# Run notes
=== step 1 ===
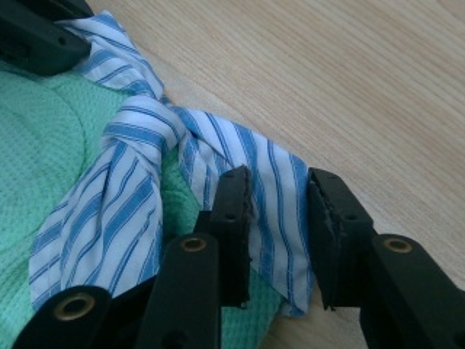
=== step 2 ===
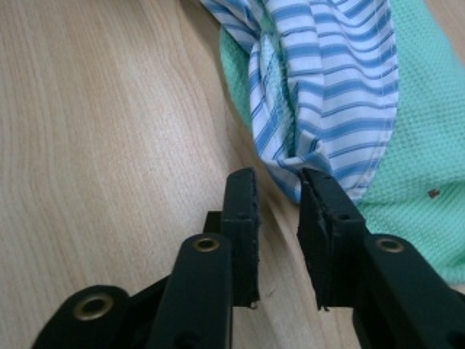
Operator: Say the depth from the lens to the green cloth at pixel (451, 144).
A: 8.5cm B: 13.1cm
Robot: B: 13.1cm
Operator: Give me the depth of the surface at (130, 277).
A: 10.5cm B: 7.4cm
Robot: A: 10.5cm
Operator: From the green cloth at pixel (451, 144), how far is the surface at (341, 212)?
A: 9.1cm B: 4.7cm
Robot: A: 9.1cm
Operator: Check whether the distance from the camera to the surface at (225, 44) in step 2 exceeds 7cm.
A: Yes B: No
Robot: A: Yes
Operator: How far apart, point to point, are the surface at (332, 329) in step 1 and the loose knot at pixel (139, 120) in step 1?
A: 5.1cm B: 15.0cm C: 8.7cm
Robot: C: 8.7cm
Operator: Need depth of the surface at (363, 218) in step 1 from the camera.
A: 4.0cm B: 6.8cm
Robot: B: 6.8cm
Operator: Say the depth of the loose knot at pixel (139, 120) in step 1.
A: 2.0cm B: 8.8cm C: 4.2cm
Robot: B: 8.8cm
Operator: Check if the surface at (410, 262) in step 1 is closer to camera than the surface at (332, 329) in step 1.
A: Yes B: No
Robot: A: Yes
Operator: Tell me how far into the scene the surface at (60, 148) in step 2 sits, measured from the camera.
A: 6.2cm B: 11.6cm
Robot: B: 11.6cm
